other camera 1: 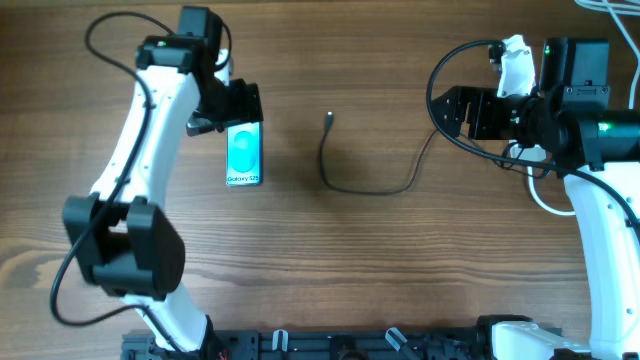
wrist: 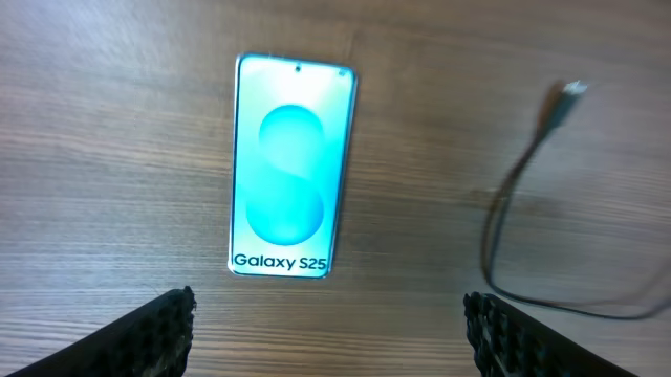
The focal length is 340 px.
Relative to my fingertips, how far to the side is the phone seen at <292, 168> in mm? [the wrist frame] Left 27 millimetres.
